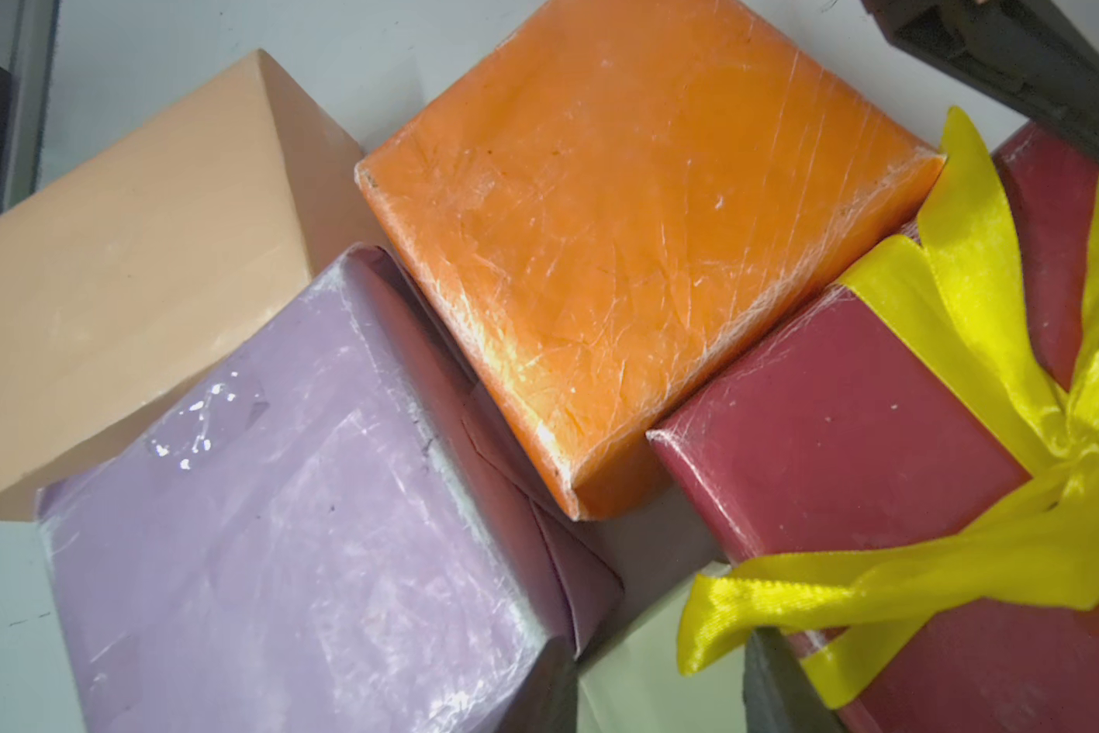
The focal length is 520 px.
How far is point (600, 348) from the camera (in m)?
0.14
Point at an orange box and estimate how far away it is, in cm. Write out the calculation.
Pixel: (648, 178)
Opposite edges: (474, 364), (779, 33)
Apparent span = √((779 - 474)² + (364 - 33)²) = 450 px
Real span ≈ 12.9 cm
Depth = focal length · real span / apparent span = 520 · 12.9 / 450 = 14.9 cm
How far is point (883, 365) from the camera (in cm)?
13.0
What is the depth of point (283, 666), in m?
0.14
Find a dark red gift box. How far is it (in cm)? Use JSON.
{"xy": [824, 449], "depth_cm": 12.8}
